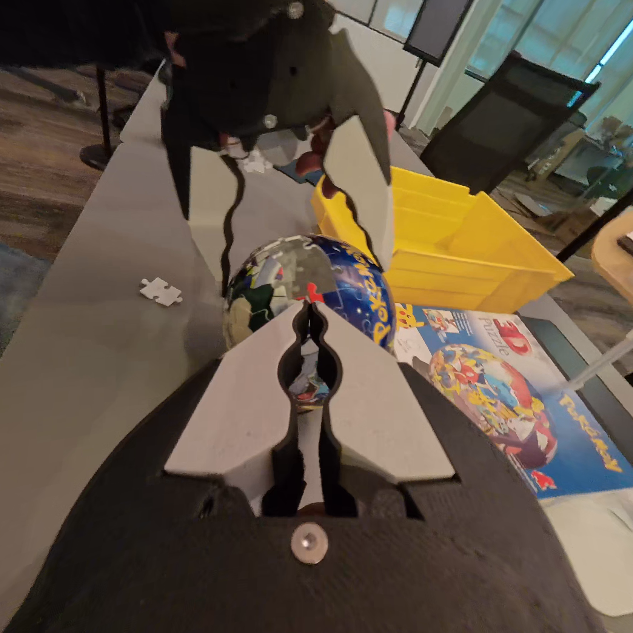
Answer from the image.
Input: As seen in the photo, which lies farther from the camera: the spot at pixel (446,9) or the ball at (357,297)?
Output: The spot at pixel (446,9)
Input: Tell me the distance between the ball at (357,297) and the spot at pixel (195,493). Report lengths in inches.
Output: 5.4 in
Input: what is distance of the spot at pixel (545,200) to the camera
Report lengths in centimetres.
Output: 433.1 cm
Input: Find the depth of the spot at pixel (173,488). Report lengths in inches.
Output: 2.3 in
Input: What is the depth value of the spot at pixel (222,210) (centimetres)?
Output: 18.2 cm
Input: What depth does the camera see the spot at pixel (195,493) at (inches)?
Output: 2.3 in
